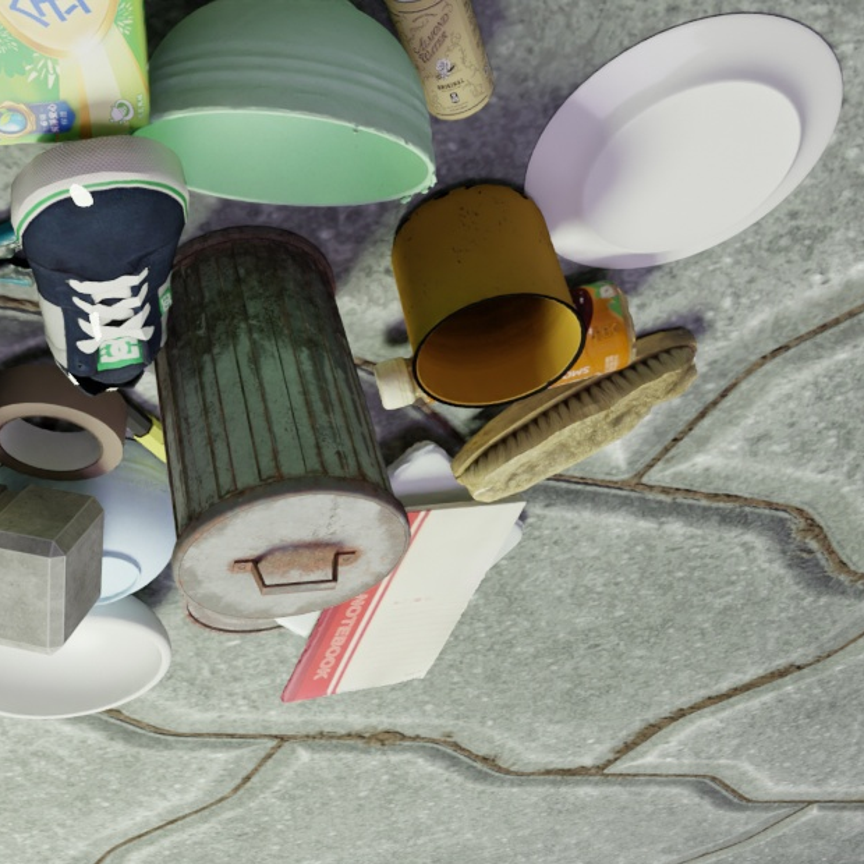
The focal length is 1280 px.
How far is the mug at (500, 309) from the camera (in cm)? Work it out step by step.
Edges: (484, 182), (484, 408)
Actual span across the line of sight ≈ 13.5 cm
Span in the image = 408 - 182 = 226 px
Distance from the camera = focal length × actual span / span in the image = 1280 × 13.5 / 226 = 76.5 cm
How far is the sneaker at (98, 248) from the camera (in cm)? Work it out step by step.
Edges: (102, 136), (102, 392)
Actual span across the line of sight ≈ 12.9 cm
Span in the image = 392 - 136 = 256 px
Distance from the camera = focal length × actual span / span in the image = 1280 × 12.9 / 256 = 64.5 cm
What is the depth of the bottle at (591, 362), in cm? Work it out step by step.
Edges: (379, 394), (633, 318)
Actual span across the line of sight ≈ 17.4 cm
Span in the image = √((633 - 379)² + (394 - 318)²) = 265 px
Distance from the camera = focal length × actual span / span in the image = 1280 × 17.4 / 265 = 84.0 cm
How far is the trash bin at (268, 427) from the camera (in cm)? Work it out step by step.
Edges: (193, 240), (310, 613)
Actual span across the line of sight ≈ 22.6 cm
Span in the image = √((310 - 193)² + (613 - 240)²) = 391 px
Distance from the camera = focal length × actual span / span in the image = 1280 × 22.6 / 391 = 74.0 cm
